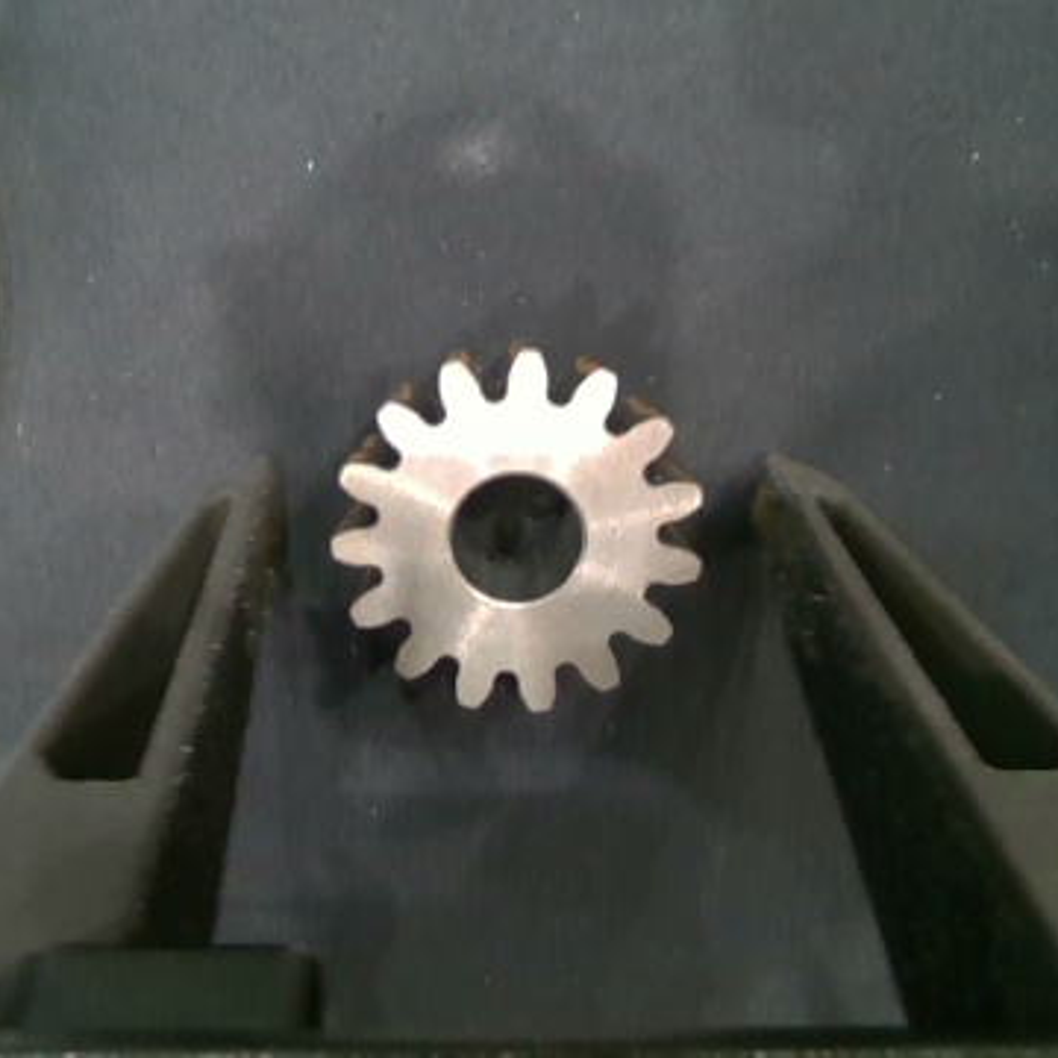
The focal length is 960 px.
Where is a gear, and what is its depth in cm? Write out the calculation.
Location: (509, 442)
Edge pixels: (456, 658), (595, 366)
Size in pixels = sqrt((595 - 456)**2 + (658 - 366)**2) = 323 px
Real size ~ 3.9 cm
Depth = focal length * real size / size in pixels = 960 * 3.9 / 323 = 11.6 cm
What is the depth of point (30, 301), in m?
0.130
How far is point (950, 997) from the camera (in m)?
0.076
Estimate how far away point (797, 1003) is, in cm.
14.9
